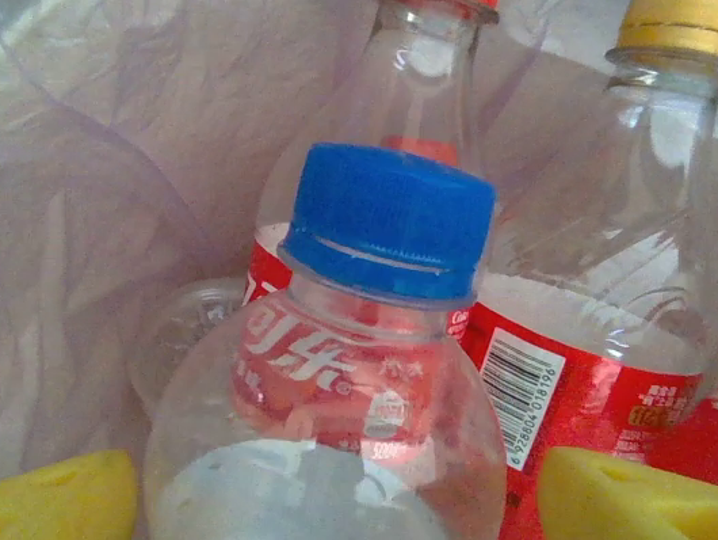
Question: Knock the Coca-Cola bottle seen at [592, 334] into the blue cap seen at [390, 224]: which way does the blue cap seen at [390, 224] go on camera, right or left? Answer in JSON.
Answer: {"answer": "left"}

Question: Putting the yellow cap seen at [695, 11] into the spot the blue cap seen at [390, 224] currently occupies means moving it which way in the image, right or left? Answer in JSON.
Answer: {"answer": "left"}

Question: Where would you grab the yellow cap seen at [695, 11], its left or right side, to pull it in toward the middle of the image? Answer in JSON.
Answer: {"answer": "left"}

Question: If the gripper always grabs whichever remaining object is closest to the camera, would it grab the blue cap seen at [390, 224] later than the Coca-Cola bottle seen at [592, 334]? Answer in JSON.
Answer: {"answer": "no"}

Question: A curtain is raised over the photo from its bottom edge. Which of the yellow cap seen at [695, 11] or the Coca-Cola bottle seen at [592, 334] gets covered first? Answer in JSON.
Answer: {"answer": "the Coca-Cola bottle"}

